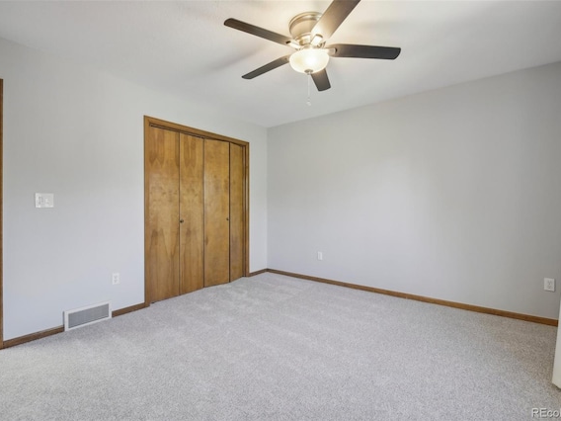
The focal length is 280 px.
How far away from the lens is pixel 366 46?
5.92 feet

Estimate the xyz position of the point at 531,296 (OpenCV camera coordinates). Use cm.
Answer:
(242, 83, 270)

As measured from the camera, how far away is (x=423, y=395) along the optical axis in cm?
168

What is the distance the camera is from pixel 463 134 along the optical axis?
3.03 metres

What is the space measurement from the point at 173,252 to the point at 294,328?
1.82 meters

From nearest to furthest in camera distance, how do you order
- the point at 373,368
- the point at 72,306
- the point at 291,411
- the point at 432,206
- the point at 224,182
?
the point at 291,411
the point at 373,368
the point at 72,306
the point at 432,206
the point at 224,182

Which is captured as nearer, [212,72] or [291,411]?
[291,411]

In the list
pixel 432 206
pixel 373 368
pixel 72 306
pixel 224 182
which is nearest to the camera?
pixel 373 368

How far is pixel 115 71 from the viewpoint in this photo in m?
2.74

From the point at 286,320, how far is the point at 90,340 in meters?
1.71

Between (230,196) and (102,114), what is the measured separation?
1939 millimetres

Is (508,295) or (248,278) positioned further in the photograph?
(248,278)

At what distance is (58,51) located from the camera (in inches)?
93.8

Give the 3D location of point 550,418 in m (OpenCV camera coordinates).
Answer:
(1.45, 1.11, 1.50)

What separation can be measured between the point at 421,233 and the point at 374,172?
939mm

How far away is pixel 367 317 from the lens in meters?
2.82

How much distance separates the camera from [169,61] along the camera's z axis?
8.30 ft

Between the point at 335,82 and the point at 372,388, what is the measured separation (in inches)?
107

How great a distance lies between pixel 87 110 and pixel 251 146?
228 centimetres

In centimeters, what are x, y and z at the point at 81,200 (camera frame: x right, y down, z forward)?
(-186, -10, 261)

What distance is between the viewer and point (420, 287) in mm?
3313

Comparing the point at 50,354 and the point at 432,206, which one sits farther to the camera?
the point at 432,206

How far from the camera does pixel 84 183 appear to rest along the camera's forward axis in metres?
2.64
